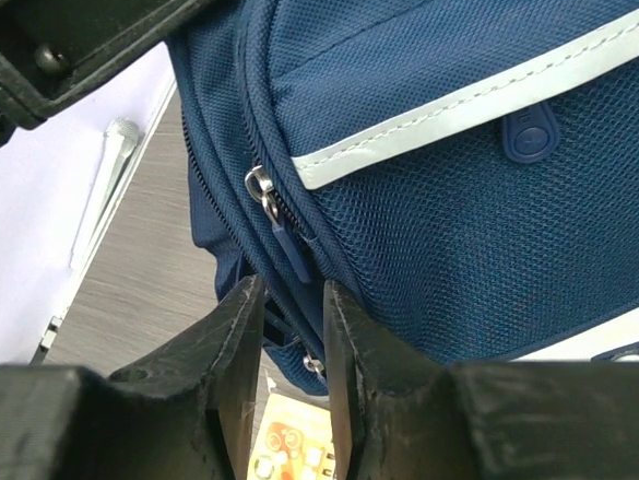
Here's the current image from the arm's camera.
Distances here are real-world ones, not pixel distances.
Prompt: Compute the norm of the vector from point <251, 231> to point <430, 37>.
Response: Approximately 7.3 cm.

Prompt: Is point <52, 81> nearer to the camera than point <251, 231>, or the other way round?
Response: Point <52, 81> is closer.

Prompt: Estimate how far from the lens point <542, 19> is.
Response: 11.0 cm or so.

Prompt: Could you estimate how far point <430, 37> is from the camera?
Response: The camera is 11.4 cm from point <430, 37>.

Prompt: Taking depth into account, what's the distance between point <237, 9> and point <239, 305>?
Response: About 7.5 cm.

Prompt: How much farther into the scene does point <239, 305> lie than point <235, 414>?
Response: Roughly 2.7 cm farther from the camera.

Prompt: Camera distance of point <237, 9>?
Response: Roughly 11.9 cm.

